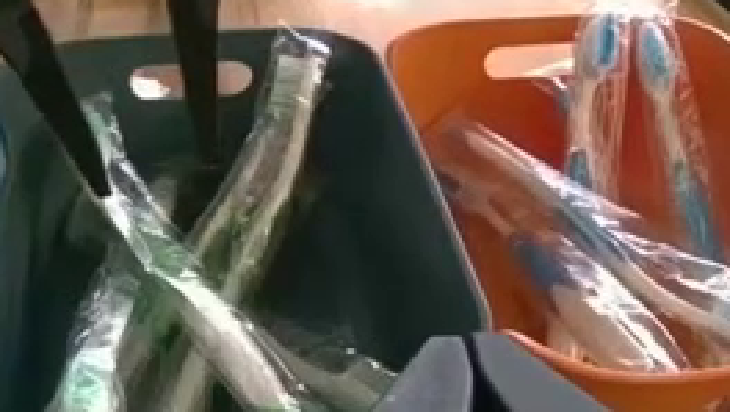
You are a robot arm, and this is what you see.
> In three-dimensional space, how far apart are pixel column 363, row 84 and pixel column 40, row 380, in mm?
160 mm
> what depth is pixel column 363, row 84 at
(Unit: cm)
35.1 cm
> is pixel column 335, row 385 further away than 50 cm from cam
no
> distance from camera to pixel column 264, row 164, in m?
0.325 m
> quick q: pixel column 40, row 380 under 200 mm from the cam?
no
